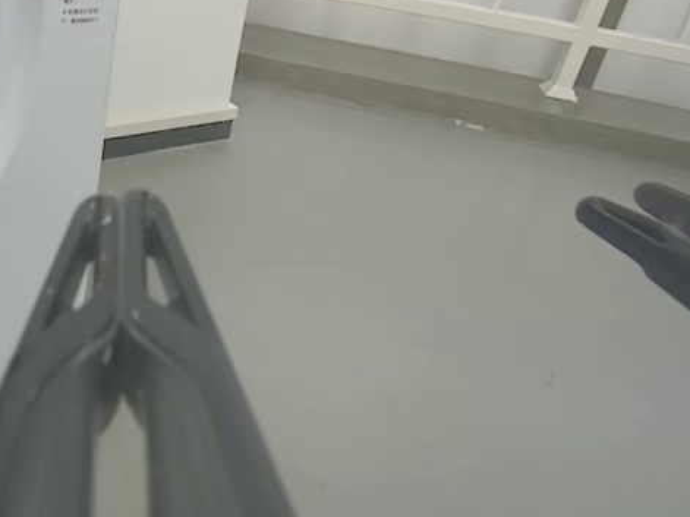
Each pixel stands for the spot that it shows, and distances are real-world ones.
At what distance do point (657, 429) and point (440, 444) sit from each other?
12.02 inches

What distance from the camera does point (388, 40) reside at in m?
1.866

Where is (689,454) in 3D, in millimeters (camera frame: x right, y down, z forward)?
(398, 231, 1032)

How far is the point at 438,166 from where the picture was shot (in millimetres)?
1558

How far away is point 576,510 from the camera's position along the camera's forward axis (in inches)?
35.47

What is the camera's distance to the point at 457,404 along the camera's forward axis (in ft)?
3.222

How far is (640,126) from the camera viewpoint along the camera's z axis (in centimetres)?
178.5

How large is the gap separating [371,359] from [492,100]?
0.999m

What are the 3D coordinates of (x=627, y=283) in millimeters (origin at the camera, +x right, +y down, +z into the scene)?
(440, 34, 1343)

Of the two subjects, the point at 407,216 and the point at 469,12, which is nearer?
the point at 407,216

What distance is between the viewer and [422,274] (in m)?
1.204

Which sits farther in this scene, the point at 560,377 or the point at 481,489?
the point at 560,377

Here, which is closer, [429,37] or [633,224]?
[633,224]

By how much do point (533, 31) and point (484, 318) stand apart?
2.926ft

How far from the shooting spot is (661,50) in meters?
1.733

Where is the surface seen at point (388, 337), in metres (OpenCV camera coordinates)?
(0.052, 0.106, 1.056)

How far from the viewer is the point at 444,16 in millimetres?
1799

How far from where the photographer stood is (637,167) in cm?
173.0

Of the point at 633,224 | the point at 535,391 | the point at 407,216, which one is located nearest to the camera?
the point at 633,224

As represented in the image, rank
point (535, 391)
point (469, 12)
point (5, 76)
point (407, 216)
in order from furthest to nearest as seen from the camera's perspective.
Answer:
point (469, 12) > point (407, 216) > point (535, 391) > point (5, 76)

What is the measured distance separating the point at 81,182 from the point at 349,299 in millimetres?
615

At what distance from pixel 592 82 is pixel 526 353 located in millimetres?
956

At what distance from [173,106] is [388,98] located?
655mm
